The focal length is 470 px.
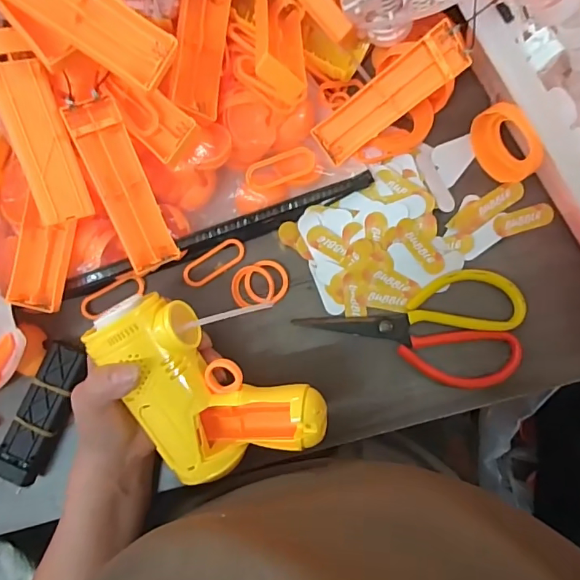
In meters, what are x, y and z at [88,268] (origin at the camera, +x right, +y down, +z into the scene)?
(-0.144, -0.014, 0.330)

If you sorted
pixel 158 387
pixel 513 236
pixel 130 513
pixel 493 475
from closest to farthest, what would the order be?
pixel 158 387 < pixel 130 513 < pixel 513 236 < pixel 493 475

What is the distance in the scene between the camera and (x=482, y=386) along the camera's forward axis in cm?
37.1

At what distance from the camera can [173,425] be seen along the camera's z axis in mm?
293

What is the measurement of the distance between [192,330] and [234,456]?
3.53 inches

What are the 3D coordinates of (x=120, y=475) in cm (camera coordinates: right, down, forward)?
(-12.0, 13.2, 31.7)

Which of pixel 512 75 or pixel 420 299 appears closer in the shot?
pixel 512 75

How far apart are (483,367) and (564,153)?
16.3cm

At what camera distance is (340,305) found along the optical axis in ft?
1.25

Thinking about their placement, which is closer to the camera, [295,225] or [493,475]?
[295,225]

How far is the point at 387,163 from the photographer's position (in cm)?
38.0

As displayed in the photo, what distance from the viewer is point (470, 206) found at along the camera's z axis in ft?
1.27

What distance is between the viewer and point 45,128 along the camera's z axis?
28.8 cm

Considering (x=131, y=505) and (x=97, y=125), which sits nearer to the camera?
(x=97, y=125)

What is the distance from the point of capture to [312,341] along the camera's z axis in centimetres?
37.5

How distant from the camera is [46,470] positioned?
36.3cm

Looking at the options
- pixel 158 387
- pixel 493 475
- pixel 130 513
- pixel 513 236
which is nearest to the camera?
pixel 158 387

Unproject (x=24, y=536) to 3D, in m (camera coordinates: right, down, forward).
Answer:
(-0.264, 0.246, 0.437)

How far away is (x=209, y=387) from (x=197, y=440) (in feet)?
0.12

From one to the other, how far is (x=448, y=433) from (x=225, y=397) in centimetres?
29.3

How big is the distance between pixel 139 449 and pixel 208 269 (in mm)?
148

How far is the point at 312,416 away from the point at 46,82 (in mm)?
260

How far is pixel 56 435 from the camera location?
14.07 inches
